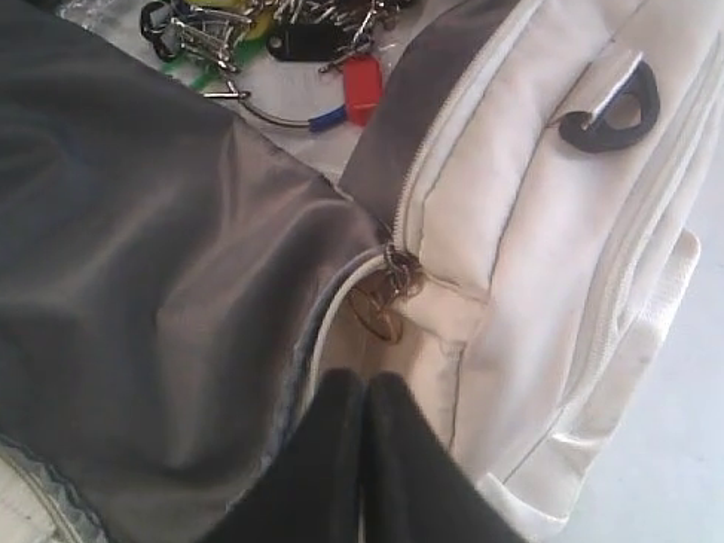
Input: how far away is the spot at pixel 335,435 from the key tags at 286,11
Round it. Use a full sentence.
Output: The spot at pixel 335,435 lies at a distance from the key tags at 286,11 of about 39 cm.
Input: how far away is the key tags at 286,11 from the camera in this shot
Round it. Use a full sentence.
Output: The picture puts the key tags at 286,11 at a depth of 44 cm.
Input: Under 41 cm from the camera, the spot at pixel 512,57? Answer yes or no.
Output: Yes.
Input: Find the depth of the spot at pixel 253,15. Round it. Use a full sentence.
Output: The camera sees the spot at pixel 253,15 at a depth of 44 cm.
